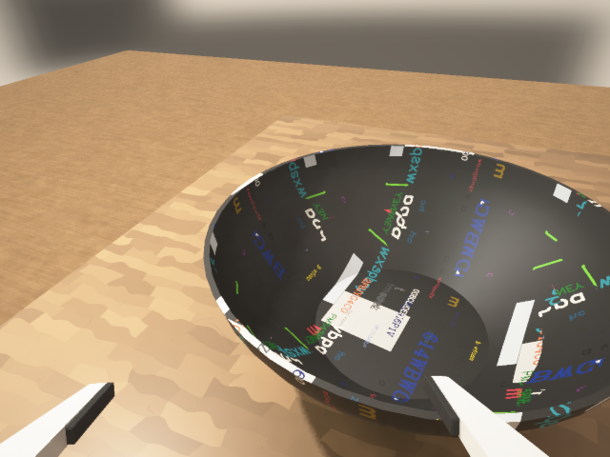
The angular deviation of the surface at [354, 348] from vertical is 90 deg.
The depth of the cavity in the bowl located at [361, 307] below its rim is 8.7 cm.
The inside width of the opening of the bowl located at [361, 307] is 25.2 cm.
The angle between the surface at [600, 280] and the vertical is 32 deg.
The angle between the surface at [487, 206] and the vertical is 32 deg.
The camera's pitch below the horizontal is 34 deg.
